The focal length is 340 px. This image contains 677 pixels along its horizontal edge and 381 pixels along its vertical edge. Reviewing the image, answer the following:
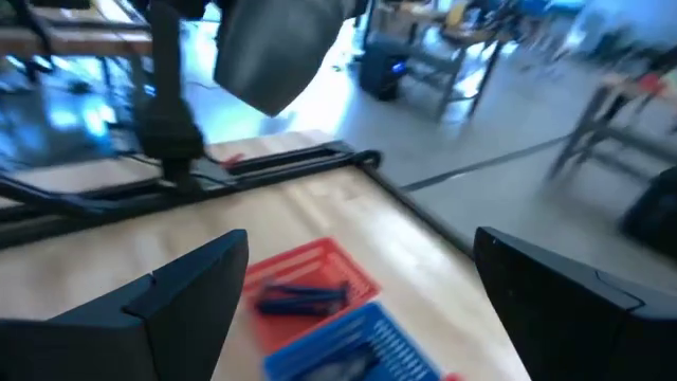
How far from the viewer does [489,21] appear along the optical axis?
3.24m

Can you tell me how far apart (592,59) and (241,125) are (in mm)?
4673

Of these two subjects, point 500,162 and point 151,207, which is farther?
point 500,162

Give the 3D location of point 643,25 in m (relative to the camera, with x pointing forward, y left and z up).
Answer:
(3.385, -3.049, 1.633)

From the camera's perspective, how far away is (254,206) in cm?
61.5

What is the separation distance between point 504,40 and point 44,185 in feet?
12.36

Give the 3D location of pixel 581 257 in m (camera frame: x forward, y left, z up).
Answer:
(2.054, -1.475, -0.407)

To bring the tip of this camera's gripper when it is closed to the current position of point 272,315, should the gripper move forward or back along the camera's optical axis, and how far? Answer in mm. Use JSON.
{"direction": "forward", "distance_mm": 329}

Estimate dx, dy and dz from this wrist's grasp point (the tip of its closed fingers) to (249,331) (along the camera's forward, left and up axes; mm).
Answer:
(308, 118, -154)

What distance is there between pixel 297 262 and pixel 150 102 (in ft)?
1.02

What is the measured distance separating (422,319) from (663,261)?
252.8 centimetres

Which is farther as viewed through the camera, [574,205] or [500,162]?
[500,162]

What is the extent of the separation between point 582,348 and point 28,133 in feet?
9.52

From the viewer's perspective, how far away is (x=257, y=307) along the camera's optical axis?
43.5cm

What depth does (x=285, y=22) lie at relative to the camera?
190mm

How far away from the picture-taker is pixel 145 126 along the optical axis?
0.49 m

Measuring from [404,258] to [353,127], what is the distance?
2675 millimetres

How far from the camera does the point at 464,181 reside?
8.641 feet

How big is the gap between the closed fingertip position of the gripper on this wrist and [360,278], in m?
0.37

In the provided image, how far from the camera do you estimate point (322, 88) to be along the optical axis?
12.616 ft

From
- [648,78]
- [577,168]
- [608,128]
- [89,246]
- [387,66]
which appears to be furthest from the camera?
[387,66]

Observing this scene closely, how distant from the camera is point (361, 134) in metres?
3.06

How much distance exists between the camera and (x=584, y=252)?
6.879 ft

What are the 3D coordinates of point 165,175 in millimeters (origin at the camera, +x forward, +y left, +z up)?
(565, 284, 25)

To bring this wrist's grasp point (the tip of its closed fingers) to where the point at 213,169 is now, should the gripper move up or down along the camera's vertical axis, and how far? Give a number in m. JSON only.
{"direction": "up", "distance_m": 0.056}

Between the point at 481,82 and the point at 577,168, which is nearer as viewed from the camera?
the point at 577,168

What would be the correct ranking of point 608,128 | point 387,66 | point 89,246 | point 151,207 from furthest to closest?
point 387,66 → point 608,128 → point 151,207 → point 89,246
